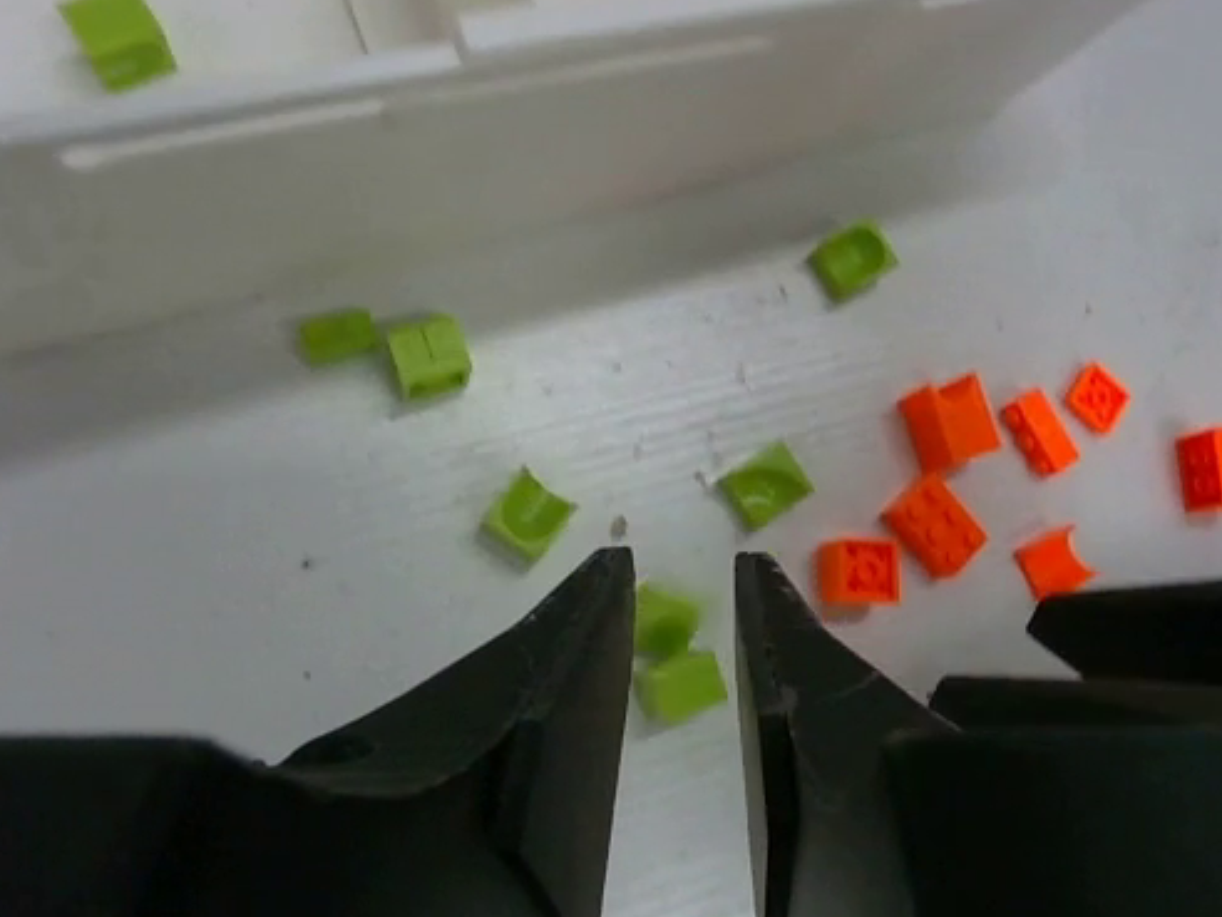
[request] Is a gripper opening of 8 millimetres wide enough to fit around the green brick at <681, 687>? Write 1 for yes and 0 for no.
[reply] 0
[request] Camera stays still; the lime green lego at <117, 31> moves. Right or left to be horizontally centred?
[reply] right
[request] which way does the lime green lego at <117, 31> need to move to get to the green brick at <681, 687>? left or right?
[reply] right
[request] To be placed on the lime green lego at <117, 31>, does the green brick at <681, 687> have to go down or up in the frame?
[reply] up
